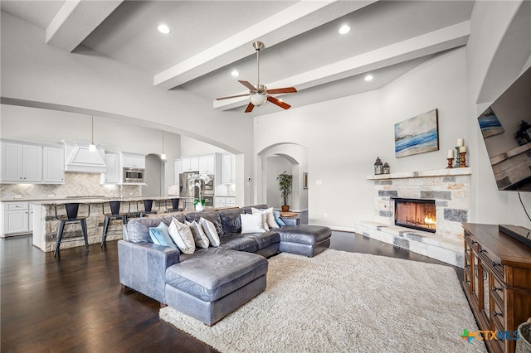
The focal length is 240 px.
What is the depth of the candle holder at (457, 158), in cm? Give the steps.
Opposite edges: (457, 145), (457, 167)
Actual size ≈ 35.8 cm
Size in the image = 167 − 145 = 22 px
Distance = focal length × actual size / size in the image = 240 × 35.8 / 22 = 390.5 cm
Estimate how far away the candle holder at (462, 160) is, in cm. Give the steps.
Opposite edges: (462, 152), (463, 167)
Actual size ≈ 24.1 cm
Size in the image = √((463 − 462)² + (167 − 152)²) = 15 px
Distance = focal length × actual size / size in the image = 240 × 24.1 / 15 = 385.6 cm
